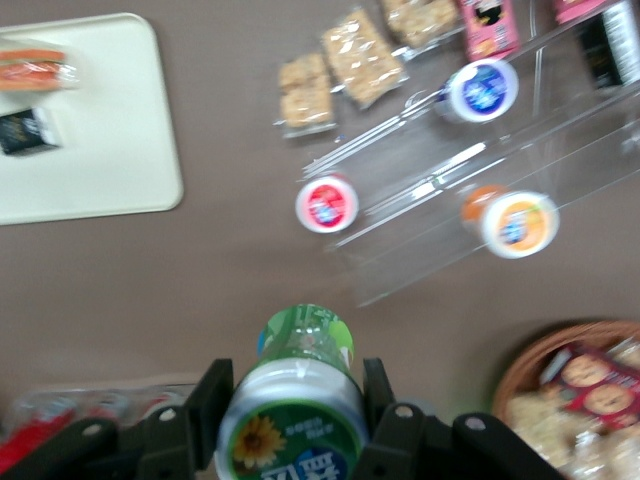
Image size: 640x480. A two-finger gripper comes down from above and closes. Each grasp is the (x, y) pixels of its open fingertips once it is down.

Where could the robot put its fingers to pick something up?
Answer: [[462, 57], [484, 131]]

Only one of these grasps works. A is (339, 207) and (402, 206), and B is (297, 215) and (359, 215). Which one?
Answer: B

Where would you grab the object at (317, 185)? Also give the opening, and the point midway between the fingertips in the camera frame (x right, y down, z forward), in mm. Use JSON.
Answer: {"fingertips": [[294, 187], [363, 215]], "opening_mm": 79, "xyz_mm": [5, -42, 415]}

